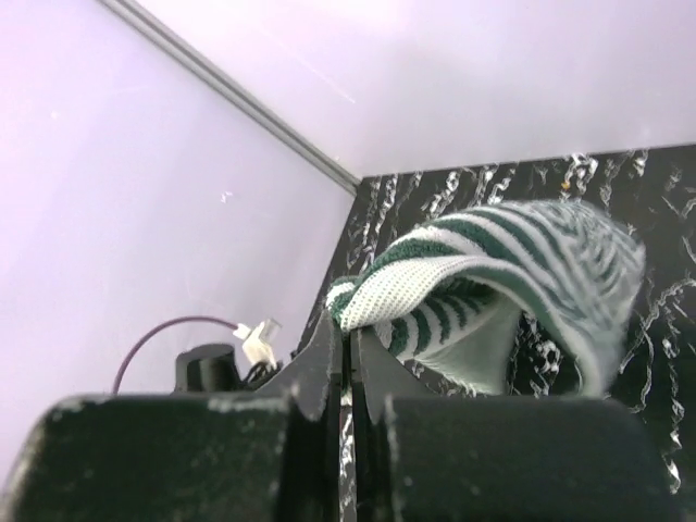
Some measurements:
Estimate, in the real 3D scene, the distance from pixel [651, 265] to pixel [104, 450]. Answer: 64.9 cm
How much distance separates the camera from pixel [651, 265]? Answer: 54.0 cm
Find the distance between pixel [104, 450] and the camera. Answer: 3.2 cm
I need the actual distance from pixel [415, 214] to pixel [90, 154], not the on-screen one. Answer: 58.9 cm
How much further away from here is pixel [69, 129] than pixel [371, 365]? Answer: 57.2 cm
